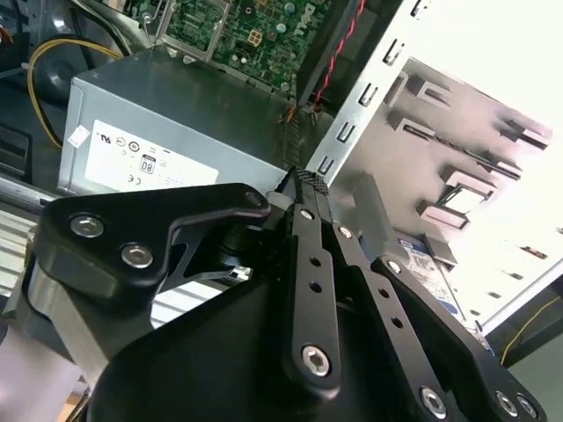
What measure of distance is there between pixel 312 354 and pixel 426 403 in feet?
0.076

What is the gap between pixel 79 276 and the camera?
0.070 m

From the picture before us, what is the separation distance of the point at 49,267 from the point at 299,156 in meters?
0.176

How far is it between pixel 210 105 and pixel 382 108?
179 millimetres

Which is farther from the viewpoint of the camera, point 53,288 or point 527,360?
point 527,360

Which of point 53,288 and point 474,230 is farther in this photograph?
point 474,230

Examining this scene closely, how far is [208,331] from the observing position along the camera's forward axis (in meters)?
0.070

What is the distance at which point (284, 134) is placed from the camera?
25.8cm

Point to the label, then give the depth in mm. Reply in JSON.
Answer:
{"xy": [432, 267], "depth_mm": 375}

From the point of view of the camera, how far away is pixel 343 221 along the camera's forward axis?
410mm

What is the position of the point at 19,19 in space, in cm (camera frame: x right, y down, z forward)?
(-19.2, -13.9, 25.4)

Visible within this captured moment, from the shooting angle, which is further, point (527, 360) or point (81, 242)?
point (527, 360)

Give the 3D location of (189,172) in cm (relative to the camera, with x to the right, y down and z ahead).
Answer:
(-5.7, -2.2, 21.9)

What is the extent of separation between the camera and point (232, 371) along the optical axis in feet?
0.213

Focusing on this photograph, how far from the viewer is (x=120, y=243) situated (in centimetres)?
7.5

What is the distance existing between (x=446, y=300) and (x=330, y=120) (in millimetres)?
240

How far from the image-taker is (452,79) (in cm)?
32.8

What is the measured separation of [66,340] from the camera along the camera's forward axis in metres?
0.073
